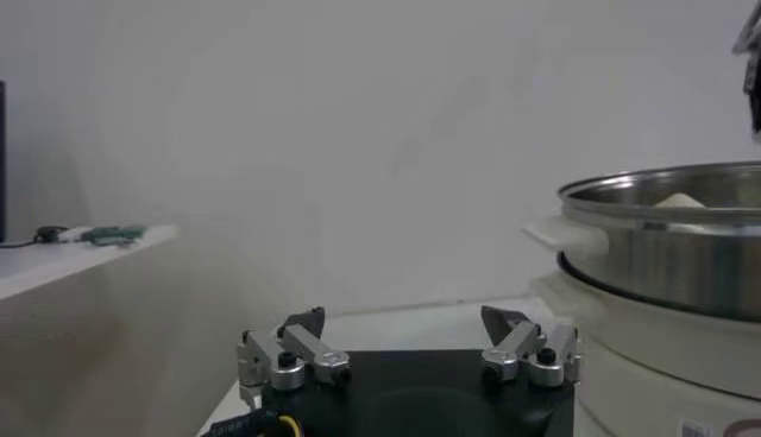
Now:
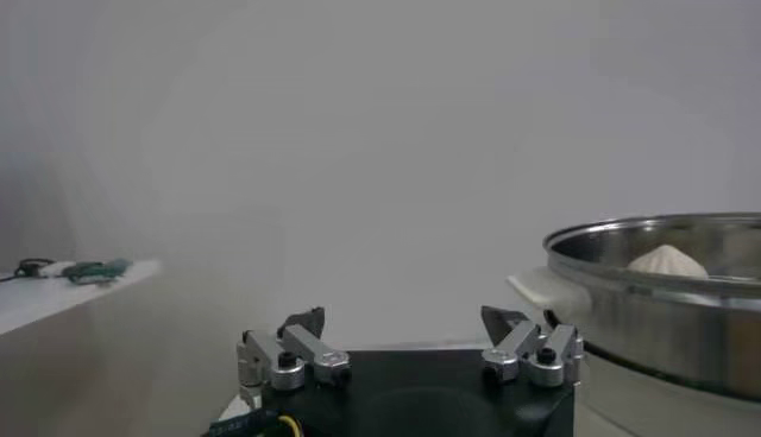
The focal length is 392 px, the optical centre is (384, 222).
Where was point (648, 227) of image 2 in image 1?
[663, 178]
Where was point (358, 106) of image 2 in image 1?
[366, 66]
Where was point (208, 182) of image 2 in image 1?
[218, 147]
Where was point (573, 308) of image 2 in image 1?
[590, 247]
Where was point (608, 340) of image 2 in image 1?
[622, 277]
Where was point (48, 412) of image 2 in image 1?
[74, 374]
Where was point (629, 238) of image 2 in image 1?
[643, 189]
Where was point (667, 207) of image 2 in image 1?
[677, 163]
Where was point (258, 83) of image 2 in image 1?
[265, 45]
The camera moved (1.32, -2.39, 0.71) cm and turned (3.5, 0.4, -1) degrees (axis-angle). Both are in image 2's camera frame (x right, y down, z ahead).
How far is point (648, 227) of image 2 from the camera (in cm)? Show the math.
Match in image 1: (663, 178)
Lens distortion: small
Corrected for the turn = (663, 178) rotated by (-3.5, -0.4, 1) degrees = (658, 207)
Disparity in y = 207 - 227 = -20 px
Pixels from centre = 207 - 222 = -15 px
Depth = (focal length × move down - pixels from centre × move ahead) / disparity = (392 × (-2.39) - (-15) × 0.71) / (-20) = (-936.88 - (-10.65)) / (-20) = -926.23 / (-20) = 46.3 cm
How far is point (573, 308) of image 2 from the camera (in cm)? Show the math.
Match in image 1: (590, 247)
Lens distortion: small
Corrected for the turn = (590, 247) rotated by (-3.5, -0.4, 1) degrees = (587, 275)
Disparity in y = 275 - 308 = -33 px
Pixels from centre = 275 - 222 = 53 px
Depth = (focal length × move down - pixels from centre × move ahead) / disparity = (392 × (-2.39) - 53 × 0.71) / (-33) = (-936.88 - 37.63) / (-33) = -974.51 / (-33) = 29.5 cm
